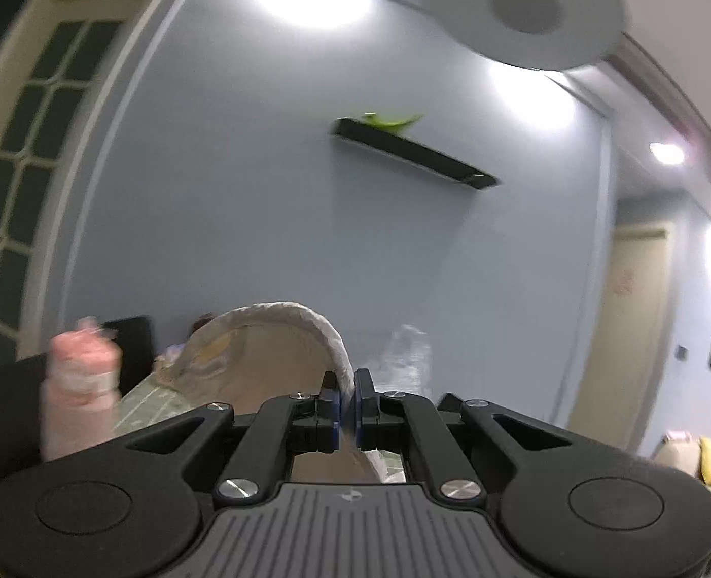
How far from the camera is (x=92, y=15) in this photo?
3.352ft

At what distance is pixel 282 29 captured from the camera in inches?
44.21

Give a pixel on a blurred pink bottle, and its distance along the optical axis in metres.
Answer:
(80, 386), 0.233 metres

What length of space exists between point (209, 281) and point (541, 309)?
1.262 meters

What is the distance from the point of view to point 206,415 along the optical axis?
89 millimetres

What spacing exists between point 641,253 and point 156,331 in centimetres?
302.0

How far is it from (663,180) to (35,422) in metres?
3.132

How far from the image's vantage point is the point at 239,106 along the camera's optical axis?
1.107 meters

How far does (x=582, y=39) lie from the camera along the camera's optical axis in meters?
0.607

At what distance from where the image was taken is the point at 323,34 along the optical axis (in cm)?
115.9

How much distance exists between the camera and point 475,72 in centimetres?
130.5

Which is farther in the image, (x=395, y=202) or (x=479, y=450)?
(x=395, y=202)

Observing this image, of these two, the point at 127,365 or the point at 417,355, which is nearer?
the point at 127,365

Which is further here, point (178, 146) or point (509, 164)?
point (509, 164)

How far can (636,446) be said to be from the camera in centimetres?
183.4

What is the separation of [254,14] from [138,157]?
67.6 cm

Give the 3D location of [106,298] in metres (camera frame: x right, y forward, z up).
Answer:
(-0.799, 1.027, -0.028)

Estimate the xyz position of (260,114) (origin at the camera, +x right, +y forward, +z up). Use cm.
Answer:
(-30.9, 112.7, 57.5)
